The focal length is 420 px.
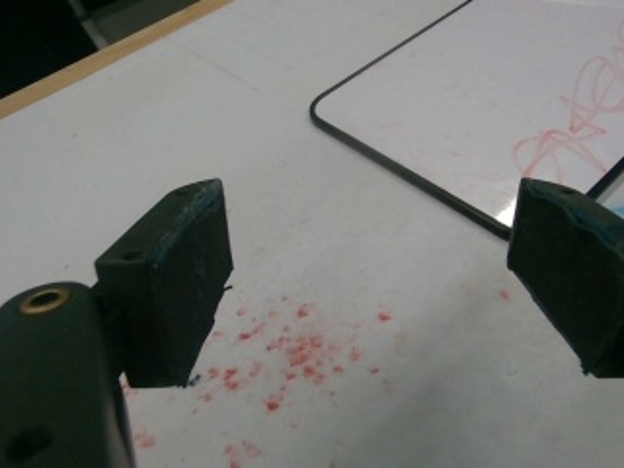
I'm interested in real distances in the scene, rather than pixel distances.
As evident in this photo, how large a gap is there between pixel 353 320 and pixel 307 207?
67mm

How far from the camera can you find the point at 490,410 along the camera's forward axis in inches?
5.08

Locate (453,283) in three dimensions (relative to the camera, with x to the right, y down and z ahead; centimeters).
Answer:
(5.5, 1.9, 16.0)

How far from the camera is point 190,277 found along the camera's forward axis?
0.291 feet

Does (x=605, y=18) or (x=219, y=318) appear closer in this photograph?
(x=219, y=318)

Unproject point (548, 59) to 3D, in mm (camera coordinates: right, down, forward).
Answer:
(134, -99, 227)

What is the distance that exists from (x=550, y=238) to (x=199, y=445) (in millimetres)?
128

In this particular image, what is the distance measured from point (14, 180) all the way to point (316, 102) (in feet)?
0.65

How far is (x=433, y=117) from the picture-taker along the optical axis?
0.722ft

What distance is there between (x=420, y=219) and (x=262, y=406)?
3.91 inches

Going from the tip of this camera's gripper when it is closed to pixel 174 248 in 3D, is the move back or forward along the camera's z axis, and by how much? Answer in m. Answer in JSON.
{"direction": "back", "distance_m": 0.025}

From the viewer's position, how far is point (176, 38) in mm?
378

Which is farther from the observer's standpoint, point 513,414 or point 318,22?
point 318,22

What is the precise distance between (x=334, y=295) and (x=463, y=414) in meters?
0.07

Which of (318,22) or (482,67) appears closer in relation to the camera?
(482,67)

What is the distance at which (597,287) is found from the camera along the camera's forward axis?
7.6 cm

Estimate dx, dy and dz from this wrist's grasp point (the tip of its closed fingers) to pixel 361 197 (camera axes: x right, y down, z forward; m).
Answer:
(0.010, -0.013, 0.094)

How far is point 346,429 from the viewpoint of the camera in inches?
5.40

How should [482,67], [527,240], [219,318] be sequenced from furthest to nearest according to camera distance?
[482,67] → [219,318] → [527,240]

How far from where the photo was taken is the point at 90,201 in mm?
252

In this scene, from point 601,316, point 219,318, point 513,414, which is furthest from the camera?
point 219,318

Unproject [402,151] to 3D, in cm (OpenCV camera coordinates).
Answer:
(4.6, -4.2, 21.0)

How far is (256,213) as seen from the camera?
0.21m

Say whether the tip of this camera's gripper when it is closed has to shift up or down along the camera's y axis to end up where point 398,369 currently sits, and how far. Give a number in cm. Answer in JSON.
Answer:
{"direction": "down", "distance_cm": 5.2}

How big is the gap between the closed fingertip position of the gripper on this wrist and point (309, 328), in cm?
7.2

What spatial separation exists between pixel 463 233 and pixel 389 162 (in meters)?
0.06

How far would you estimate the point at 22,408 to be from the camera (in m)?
0.06
